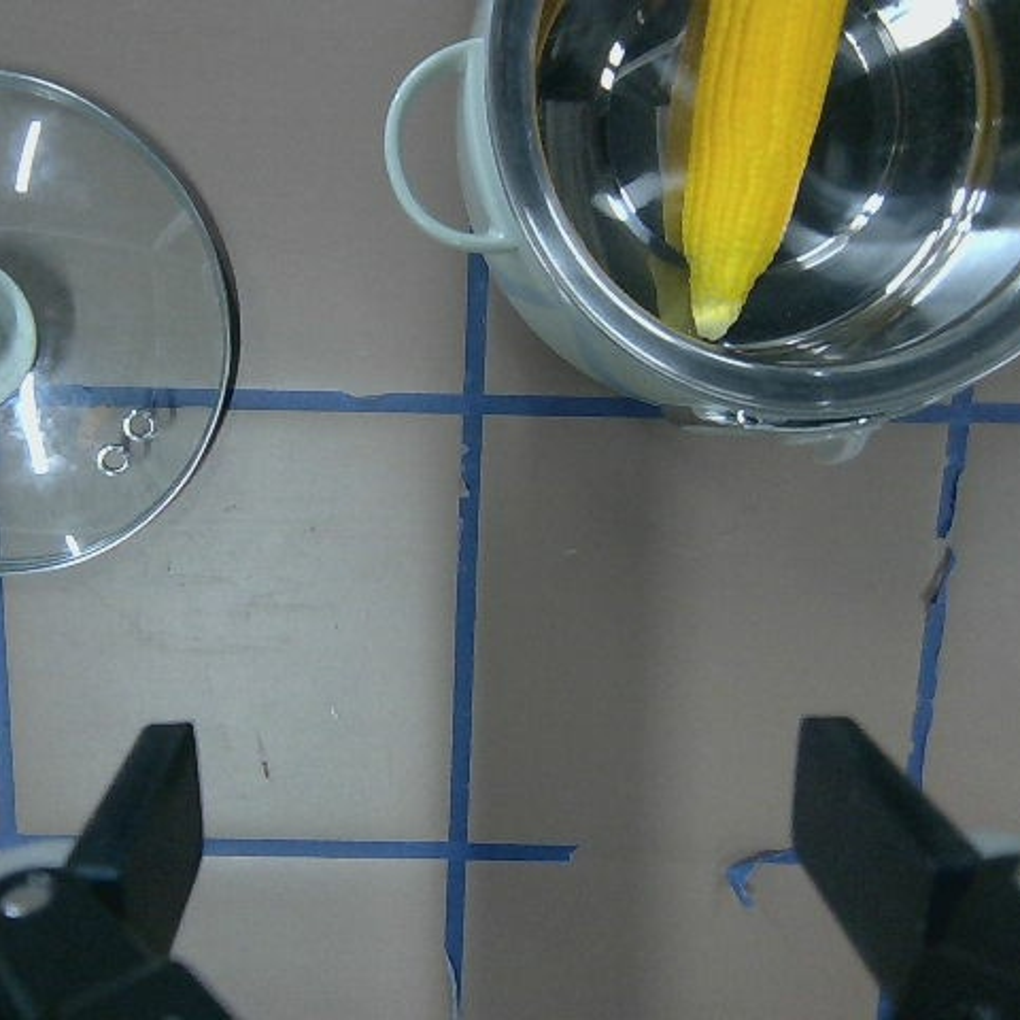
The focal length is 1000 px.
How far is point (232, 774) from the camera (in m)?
0.52
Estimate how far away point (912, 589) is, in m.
0.50
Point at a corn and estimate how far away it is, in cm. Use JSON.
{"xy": [768, 58], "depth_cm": 36.5}
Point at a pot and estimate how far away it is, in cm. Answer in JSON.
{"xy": [927, 264], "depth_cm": 41.4}
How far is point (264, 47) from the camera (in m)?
0.46
